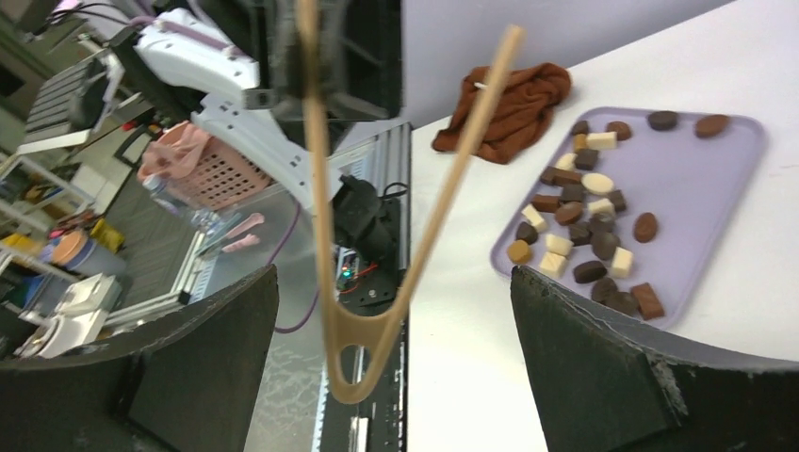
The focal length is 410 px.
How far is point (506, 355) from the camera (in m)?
0.464
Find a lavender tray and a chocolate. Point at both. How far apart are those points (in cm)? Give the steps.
Lavender tray: at (677, 173), depth ≈ 48.8 cm
Chocolate: at (589, 272), depth ≈ 45.5 cm
Gap in the image plane ≈ 16.9 cm
Depth gap = 48.8 − 45.5 = 3.3 cm
Straight-line distance = √(gap in the image plane² + depth gap²) = √(16.9² + 3.3²) = 17.2 cm
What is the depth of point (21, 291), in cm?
286.9
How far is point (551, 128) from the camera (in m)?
0.634
